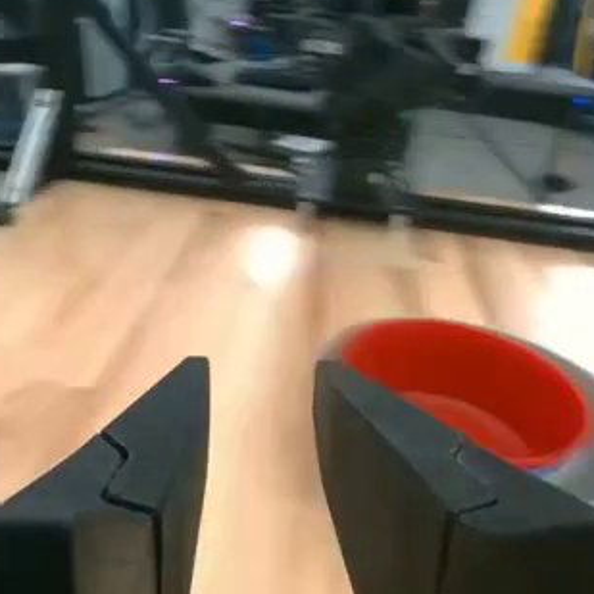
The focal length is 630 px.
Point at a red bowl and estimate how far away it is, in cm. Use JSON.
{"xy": [464, 373], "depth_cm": 35.1}
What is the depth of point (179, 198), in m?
0.747
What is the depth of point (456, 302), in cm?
54.4
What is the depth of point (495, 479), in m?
0.065
